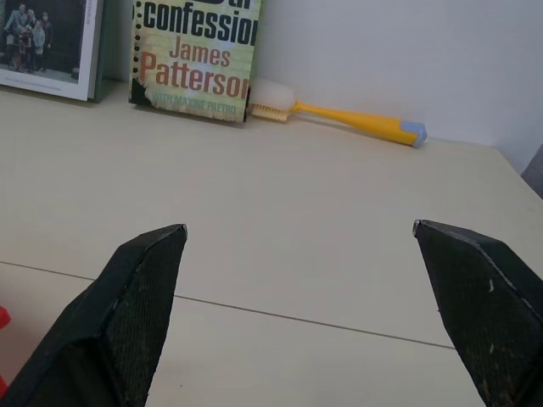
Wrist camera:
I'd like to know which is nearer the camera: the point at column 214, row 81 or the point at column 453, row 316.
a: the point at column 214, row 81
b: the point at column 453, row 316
b: the point at column 453, row 316
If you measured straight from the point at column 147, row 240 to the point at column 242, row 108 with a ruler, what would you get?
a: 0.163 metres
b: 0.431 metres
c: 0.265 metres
b: 0.431 metres
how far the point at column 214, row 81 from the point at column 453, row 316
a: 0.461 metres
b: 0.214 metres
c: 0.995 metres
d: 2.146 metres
a: 0.461 metres
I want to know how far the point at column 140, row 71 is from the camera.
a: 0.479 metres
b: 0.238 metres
a: 0.479 metres
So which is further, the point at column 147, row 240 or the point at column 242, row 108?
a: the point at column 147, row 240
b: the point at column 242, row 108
b: the point at column 242, row 108
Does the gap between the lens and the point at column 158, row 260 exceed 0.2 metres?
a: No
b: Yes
a: No
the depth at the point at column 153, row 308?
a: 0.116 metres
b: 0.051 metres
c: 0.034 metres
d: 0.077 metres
d: 0.077 metres
